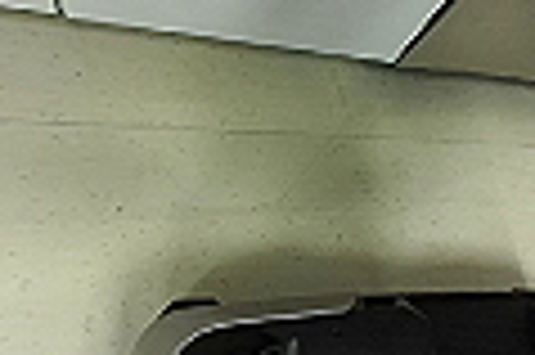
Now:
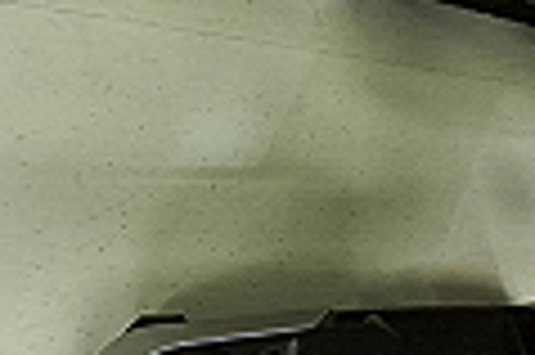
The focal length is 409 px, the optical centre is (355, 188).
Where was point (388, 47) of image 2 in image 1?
hidden
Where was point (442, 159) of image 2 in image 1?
[463, 144]
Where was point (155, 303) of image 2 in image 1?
[186, 286]
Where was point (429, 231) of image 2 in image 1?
[449, 216]
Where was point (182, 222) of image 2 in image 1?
[209, 206]
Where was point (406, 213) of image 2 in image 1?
[427, 198]
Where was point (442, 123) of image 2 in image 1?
[463, 108]
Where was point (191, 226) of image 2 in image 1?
[218, 211]
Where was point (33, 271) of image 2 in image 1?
[71, 253]
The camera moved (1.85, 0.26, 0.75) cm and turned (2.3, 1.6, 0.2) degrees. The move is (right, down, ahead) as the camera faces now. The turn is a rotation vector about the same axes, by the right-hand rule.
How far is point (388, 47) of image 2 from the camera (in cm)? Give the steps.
Match in image 1: hidden, so can't triangulate
Estimated depth ~ 89.7 cm
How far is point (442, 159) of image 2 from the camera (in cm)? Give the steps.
Match in image 1: (463, 144)
Lens distortion: small
With the camera's turn undone = (463, 144) rotated by (-2.3, -1.6, -0.2) degrees = (450, 160)
Shift in x = 450 - 442 = 8 px, too small to triangulate
Estimated depth ~ 85.7 cm
